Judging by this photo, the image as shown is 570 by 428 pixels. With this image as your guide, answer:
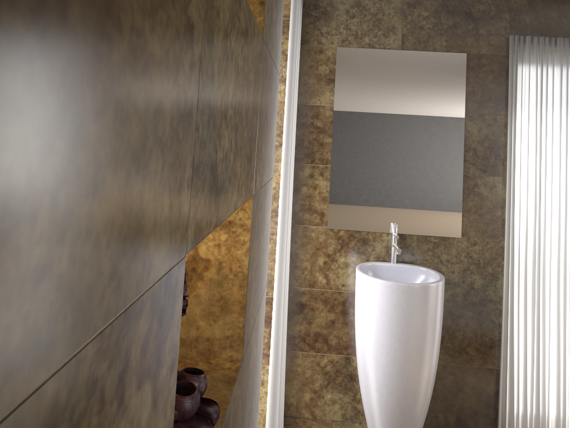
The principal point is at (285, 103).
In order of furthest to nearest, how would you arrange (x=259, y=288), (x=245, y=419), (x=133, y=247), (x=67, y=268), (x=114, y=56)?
(x=259, y=288)
(x=245, y=419)
(x=133, y=247)
(x=114, y=56)
(x=67, y=268)

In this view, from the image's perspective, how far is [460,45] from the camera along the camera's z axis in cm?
287

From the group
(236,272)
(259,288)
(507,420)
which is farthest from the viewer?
(507,420)

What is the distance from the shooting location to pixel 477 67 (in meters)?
2.85

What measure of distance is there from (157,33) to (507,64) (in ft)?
9.37

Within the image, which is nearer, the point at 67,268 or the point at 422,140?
the point at 67,268

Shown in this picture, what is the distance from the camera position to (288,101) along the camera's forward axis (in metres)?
1.83

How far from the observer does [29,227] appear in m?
0.21

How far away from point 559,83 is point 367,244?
4.76 ft

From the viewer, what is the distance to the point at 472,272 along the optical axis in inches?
108

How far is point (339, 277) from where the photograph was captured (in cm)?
279

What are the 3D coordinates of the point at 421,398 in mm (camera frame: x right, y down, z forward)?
(665, 1439, 2349)

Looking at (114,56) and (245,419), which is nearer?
(114,56)

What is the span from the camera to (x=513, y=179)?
275 cm

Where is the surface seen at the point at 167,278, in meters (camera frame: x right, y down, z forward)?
(-0.11, 0.16, 0.43)

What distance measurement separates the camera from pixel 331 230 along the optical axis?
2815 mm

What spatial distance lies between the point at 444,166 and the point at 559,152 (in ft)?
2.13

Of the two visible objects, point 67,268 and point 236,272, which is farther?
point 236,272

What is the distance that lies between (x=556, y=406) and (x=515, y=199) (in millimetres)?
1121

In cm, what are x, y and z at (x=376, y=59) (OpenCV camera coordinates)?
(55, -26, 288)

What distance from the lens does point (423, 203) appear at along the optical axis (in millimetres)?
2792

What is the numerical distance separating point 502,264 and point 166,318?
2777mm

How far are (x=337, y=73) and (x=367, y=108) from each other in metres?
0.28
